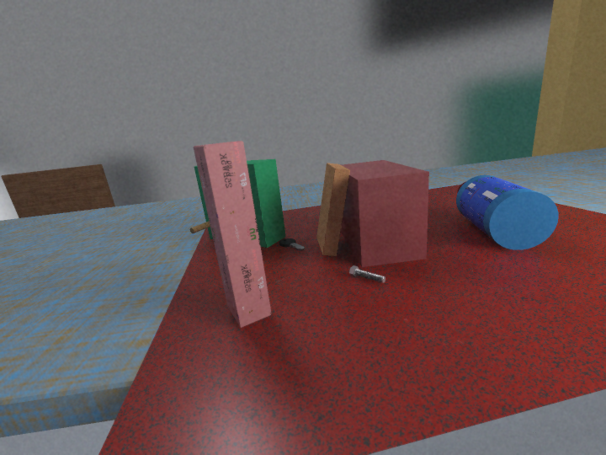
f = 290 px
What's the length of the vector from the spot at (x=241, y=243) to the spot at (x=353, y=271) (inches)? 4.8
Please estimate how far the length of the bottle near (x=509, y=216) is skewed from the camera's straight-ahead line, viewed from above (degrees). 11
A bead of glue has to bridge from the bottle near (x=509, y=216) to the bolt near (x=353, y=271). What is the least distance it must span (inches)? 5.1
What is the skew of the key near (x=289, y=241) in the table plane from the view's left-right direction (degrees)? 55
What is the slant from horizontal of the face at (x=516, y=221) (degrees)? 90
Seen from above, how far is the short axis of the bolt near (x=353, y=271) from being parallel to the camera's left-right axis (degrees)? 45
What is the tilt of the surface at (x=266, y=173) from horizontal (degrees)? 90
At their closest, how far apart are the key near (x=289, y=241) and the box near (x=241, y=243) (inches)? 4.2
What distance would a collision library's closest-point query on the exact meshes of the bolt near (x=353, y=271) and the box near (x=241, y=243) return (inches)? 3.4
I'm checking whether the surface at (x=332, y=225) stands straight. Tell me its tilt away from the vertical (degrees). 0
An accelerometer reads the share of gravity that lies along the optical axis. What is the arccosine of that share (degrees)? 72
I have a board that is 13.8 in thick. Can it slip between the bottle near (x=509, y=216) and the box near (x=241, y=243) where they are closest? No
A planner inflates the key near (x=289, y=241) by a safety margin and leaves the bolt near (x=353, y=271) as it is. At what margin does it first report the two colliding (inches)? 3.4
